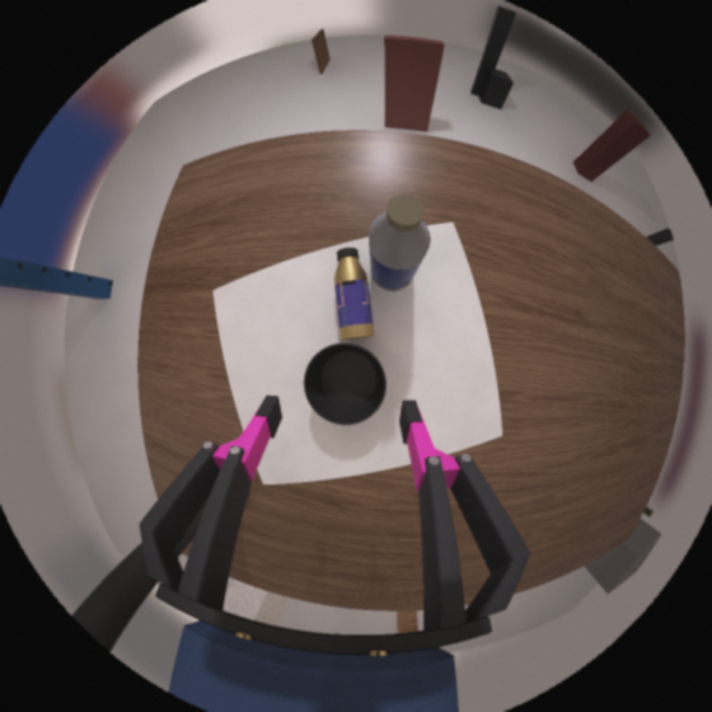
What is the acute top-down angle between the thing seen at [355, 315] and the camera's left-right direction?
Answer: ~83°
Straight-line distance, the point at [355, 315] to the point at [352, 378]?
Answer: ~4 inches
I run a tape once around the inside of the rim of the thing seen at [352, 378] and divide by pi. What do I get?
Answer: ~4 inches
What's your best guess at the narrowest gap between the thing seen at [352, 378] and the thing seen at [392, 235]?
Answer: ~3 inches
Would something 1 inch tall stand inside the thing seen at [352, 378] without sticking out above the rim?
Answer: yep
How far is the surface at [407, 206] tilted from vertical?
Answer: ~90°
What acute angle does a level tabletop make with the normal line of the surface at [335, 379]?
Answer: ~90°
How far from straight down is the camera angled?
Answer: ~5°
